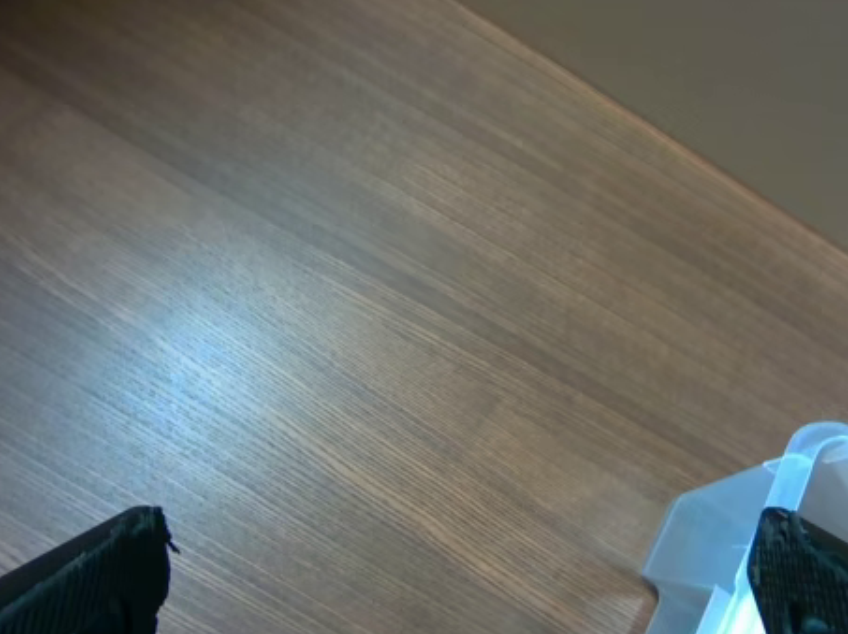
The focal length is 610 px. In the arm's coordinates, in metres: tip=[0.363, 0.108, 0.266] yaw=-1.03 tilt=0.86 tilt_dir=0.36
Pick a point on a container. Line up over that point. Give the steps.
Container: at (833, 479)
Spot straight below the gripper: (363, 558)
Error right in the image ≈ 0.229 m
Error up in the image ≈ 0.037 m
Image right, in the arm's axes = (cos(yaw), sin(yaw)) = (cos(-1.03), sin(-1.03)) = (0.515, -0.857)
Image up, in the arm's axes = (-sin(yaw), cos(yaw)) = (0.857, 0.515)
Move = error right × image right + error up × image up = 0.229 × (0.515, -0.857) + 0.037 × (0.857, 0.515) = (0.150, -0.177) m
New position = tip + move = (0.363, 0.108) + (0.150, -0.177) = (0.513, -0.069) m
Length of the move = √(0.150² + (-0.177)²) = 0.232 m
Lined up to begin with (within 0.02 m)? 0.232 ≥ 0.02, so no
